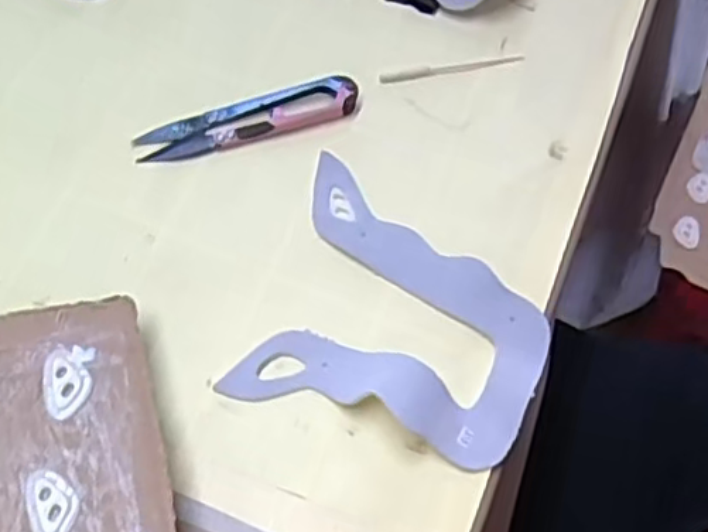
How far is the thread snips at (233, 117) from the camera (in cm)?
35.2
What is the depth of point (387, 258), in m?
0.314
